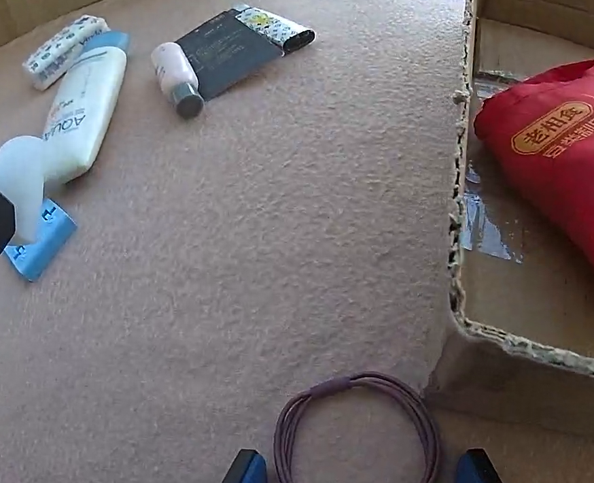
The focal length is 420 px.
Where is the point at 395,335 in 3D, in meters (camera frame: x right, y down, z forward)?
(0.032, 0.030, 0.130)

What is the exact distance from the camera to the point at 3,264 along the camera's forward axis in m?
0.19

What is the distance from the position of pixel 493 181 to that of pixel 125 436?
0.549ft

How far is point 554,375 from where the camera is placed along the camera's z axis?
6.0 centimetres

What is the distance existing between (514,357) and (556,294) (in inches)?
3.29

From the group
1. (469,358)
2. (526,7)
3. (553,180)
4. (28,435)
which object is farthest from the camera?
(526,7)

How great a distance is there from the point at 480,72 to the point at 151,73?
19.9cm

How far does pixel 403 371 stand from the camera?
4.84 inches

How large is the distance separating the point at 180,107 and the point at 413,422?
0.18 meters

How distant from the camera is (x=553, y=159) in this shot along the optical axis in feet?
0.38

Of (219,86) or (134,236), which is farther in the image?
(219,86)

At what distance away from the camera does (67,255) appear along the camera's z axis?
0.18m

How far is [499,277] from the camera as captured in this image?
132 mm

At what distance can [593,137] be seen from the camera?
0.352ft

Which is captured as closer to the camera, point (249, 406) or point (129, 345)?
point (249, 406)

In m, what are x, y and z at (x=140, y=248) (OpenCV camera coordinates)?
(-0.067, 0.000, 0.171)

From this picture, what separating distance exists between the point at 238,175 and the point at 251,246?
40mm

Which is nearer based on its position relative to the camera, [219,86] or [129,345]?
[129,345]

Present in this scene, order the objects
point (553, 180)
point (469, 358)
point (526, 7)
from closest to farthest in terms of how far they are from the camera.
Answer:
point (469, 358), point (553, 180), point (526, 7)

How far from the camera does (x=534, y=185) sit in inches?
4.85

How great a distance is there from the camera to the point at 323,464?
4.38 inches

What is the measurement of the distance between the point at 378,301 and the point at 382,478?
58mm

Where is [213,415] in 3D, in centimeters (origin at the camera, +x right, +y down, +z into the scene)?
(-2.9, 5.5, 12.6)
